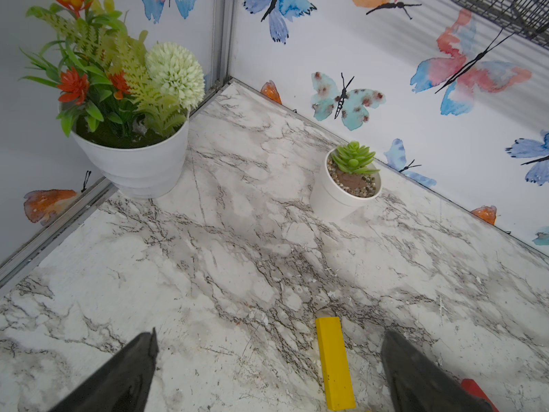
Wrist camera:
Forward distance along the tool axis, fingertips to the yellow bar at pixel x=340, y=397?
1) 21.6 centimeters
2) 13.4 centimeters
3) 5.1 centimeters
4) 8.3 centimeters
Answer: 4)
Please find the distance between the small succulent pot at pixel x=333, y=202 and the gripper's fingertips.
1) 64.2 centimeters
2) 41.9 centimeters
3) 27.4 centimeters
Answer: 3)
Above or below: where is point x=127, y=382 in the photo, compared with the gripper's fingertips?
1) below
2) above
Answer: 1)
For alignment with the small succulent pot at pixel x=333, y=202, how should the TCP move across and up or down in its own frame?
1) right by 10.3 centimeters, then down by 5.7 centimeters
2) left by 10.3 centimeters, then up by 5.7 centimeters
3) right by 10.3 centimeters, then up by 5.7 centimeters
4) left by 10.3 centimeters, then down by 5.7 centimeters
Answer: 1)
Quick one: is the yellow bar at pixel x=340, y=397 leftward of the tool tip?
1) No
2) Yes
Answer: 1)
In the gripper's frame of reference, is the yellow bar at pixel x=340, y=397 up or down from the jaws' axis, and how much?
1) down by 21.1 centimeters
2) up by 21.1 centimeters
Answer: 1)
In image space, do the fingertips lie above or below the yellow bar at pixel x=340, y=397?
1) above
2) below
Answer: 1)
